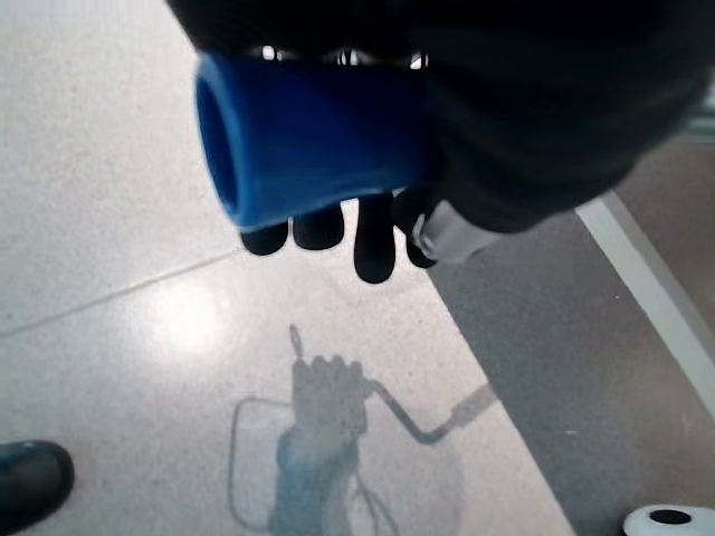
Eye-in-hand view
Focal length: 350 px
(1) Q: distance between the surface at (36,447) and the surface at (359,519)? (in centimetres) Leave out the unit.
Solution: 28.4
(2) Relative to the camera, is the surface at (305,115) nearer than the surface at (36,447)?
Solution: yes
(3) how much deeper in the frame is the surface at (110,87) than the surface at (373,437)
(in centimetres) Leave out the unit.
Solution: 5.6
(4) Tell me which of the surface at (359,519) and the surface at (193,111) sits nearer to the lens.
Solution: surface at (359,519)
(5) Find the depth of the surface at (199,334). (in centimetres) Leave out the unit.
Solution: 35.5
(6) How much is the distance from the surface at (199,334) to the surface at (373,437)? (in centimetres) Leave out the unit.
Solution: 20.8
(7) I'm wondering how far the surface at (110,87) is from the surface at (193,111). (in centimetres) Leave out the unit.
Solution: 9.6
